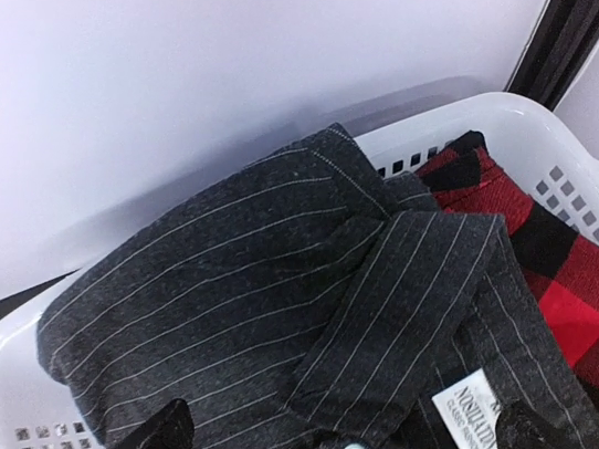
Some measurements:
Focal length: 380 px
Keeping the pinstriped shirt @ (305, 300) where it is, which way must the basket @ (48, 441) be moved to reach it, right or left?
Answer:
Right.
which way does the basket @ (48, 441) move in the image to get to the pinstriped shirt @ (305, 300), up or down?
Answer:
Up.
